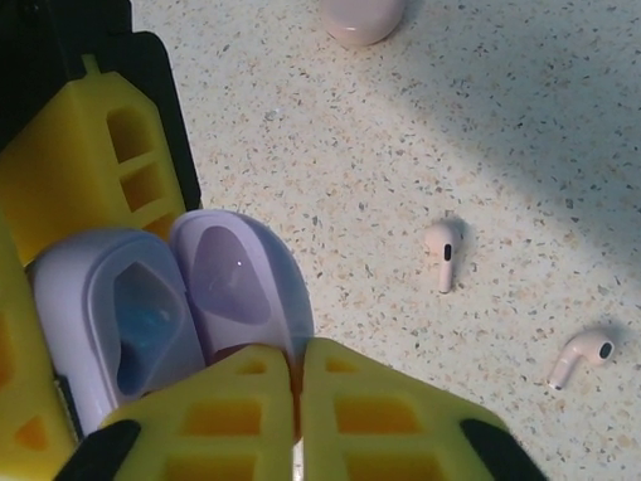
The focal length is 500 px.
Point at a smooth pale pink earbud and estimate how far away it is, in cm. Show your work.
Position in the image: (592, 345)
Opposite edges: (551, 372), (610, 337)
Apparent size = √((610 - 551)² + (372 - 337)²) = 69 px
Physical size ≈ 2.8 cm
Distance from the camera = focal length × physical size / apparent size = 500 × 2.8 / 69 = 20.3 cm
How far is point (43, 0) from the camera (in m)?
0.080
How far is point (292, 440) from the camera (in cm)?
6.0
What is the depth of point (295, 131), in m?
0.290
